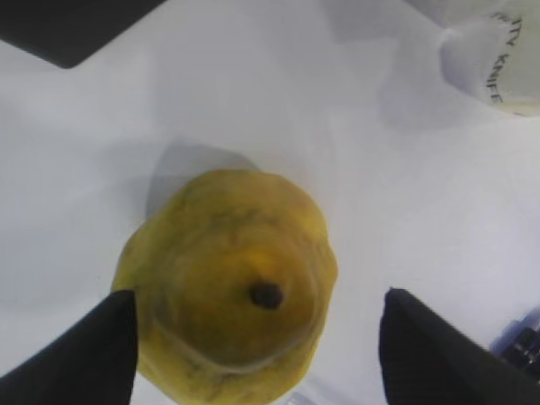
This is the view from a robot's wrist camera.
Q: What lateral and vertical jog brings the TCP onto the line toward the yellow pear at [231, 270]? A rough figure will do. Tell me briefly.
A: It needs 6 mm to the left and 24 mm up.
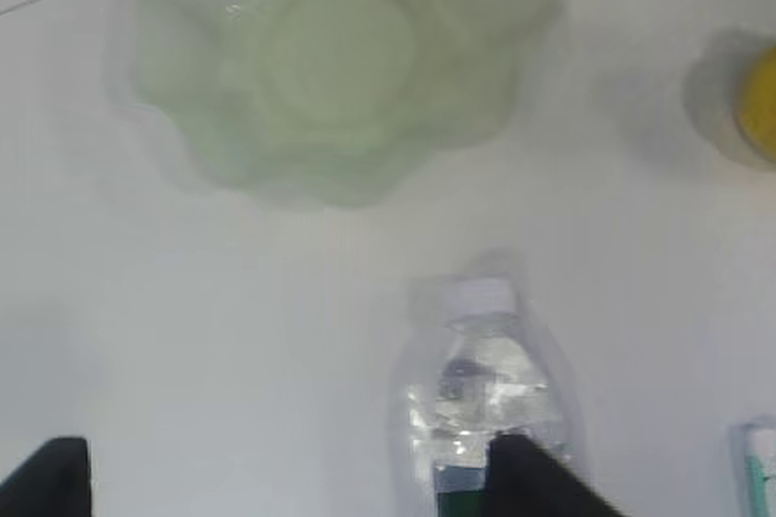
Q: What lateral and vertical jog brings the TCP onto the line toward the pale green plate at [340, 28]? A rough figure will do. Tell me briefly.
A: It needs 36 mm to the right and 25 mm up.
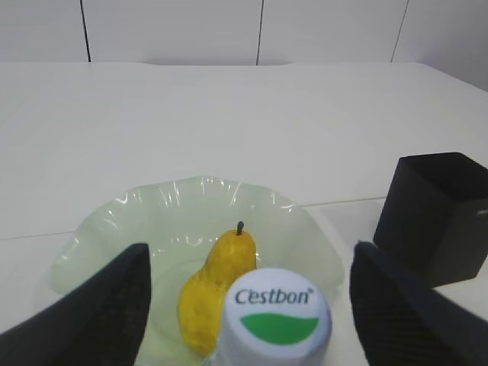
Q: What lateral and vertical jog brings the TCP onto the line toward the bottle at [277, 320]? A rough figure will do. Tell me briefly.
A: It needs 7 mm to the right and 2 mm down.
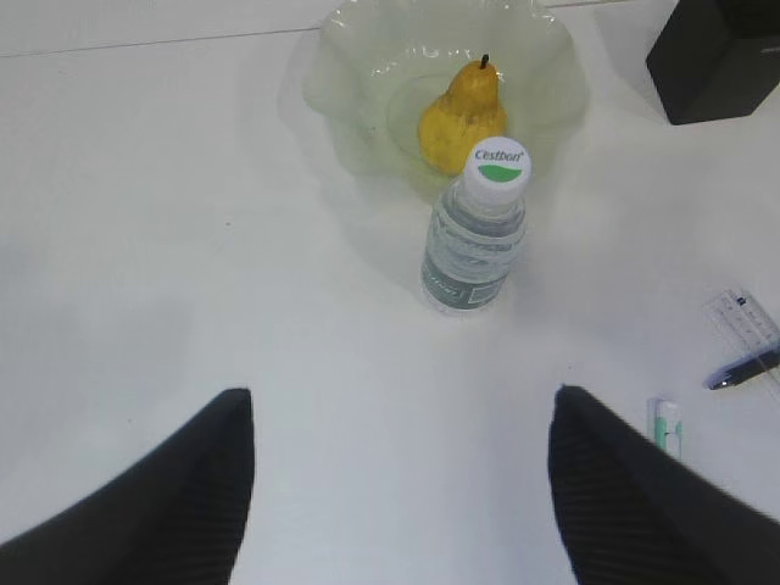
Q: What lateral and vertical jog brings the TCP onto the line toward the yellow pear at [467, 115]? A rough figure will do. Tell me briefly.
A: It needs 51 mm to the right and 23 mm up.
